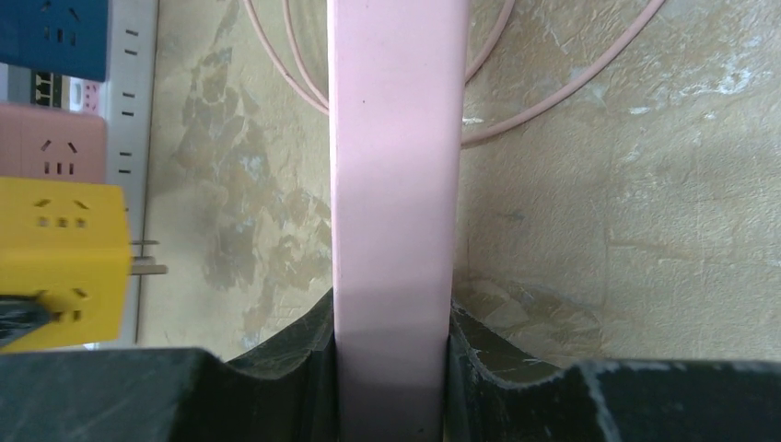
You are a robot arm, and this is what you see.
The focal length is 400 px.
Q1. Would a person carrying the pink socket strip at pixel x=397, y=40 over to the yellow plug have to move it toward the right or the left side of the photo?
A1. Left

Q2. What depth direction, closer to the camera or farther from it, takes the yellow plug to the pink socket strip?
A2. Closer

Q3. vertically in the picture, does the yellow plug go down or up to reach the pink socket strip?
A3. Up

